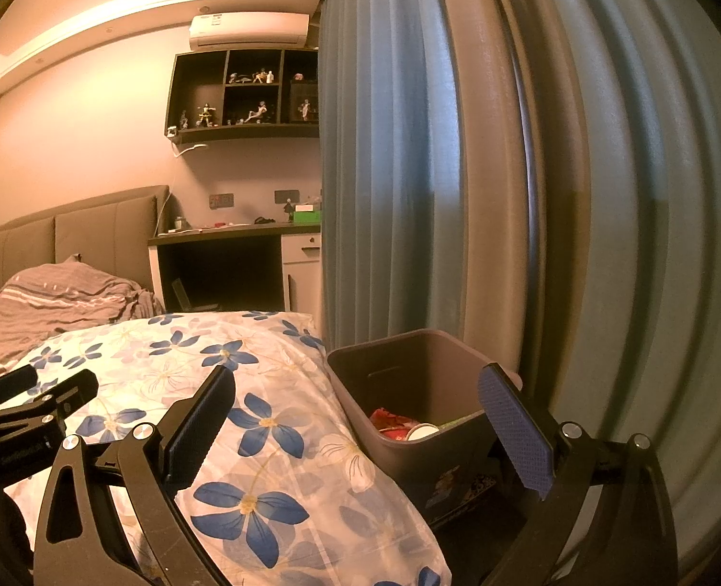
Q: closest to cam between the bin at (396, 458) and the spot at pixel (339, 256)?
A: bin at (396, 458)
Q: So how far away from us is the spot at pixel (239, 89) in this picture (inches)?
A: 54.9
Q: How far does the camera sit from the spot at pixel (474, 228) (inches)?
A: 21.1
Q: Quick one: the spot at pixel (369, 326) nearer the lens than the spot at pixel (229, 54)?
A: Yes.
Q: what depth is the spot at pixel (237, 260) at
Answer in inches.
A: 64.7
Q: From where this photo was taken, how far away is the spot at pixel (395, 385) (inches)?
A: 20.7
